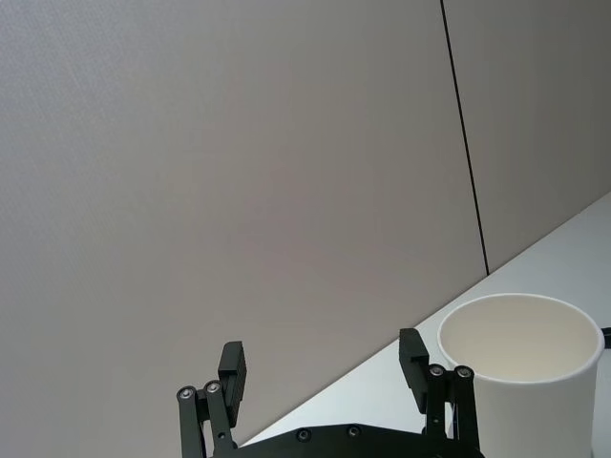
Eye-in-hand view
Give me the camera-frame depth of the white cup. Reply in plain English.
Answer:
About 10.3 in.
